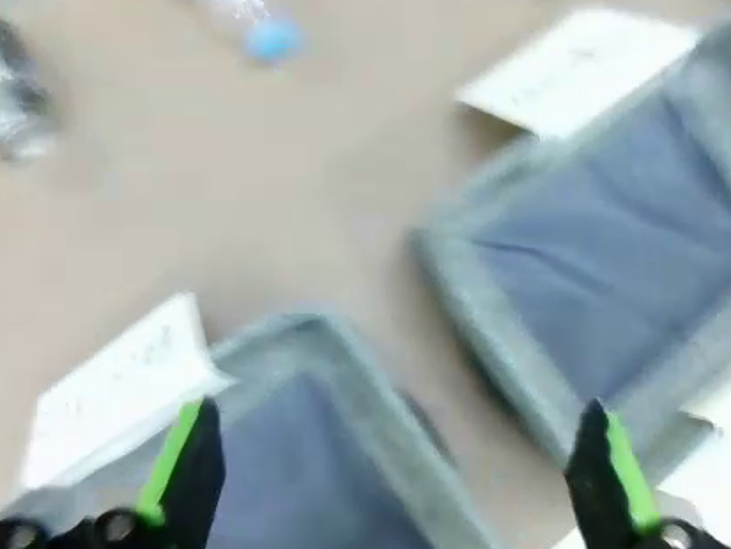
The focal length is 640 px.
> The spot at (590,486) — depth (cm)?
12.3 cm
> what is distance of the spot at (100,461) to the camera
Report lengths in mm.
338 mm
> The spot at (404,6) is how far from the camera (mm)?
460 mm
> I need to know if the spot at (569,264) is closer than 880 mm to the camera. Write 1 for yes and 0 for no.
1
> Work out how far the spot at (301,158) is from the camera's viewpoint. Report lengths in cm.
44.3 cm
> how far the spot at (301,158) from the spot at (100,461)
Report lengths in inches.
9.5 in
